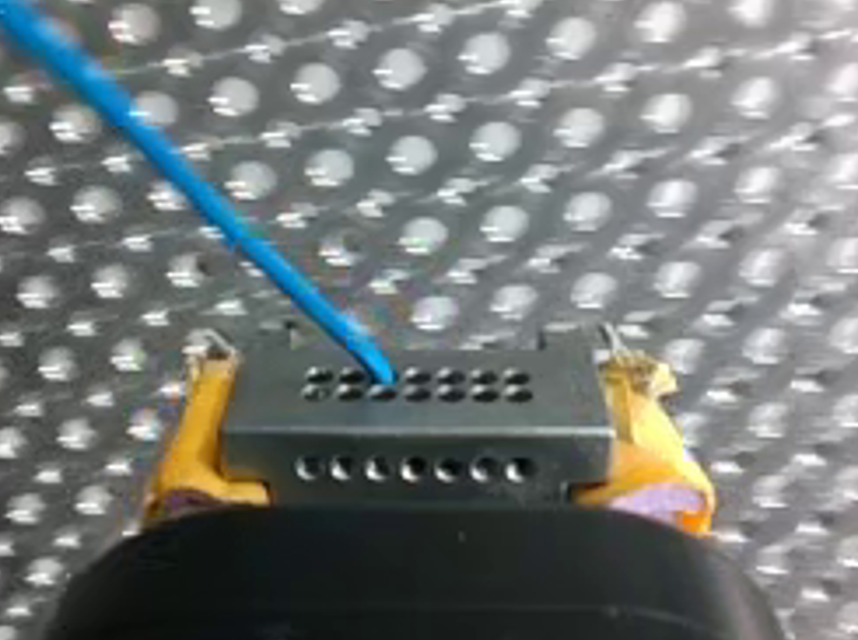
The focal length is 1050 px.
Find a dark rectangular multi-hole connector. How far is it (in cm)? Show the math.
Pixel: (485, 431)
Edges: (221, 431), (606, 417)
Apparent span = √((606 − 221)² + (431 − 417)²) = 385 px
Actual span ≈ 4.3 cm
Distance from the camera = focal length × actual span / apparent span = 1050 × 4.3 / 385 = 11.7 cm
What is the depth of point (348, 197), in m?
0.256
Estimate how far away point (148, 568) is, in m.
0.082
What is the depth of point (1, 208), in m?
0.267
